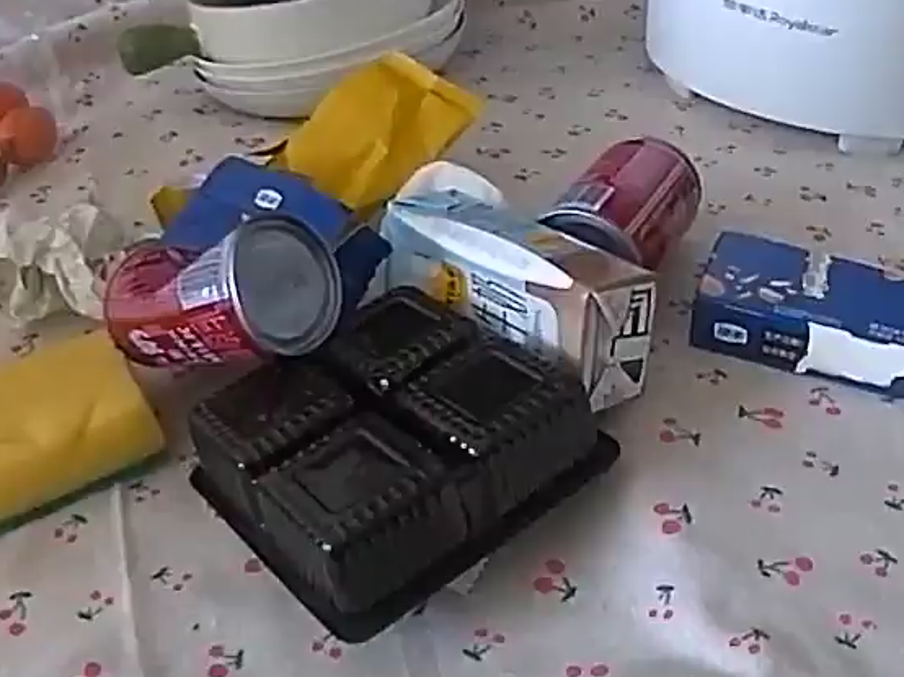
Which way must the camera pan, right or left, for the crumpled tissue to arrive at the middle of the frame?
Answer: Left
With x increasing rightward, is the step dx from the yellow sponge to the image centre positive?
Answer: Yes
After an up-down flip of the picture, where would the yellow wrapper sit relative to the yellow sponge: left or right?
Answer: Right
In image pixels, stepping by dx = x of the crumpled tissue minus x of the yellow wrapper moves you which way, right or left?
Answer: Left
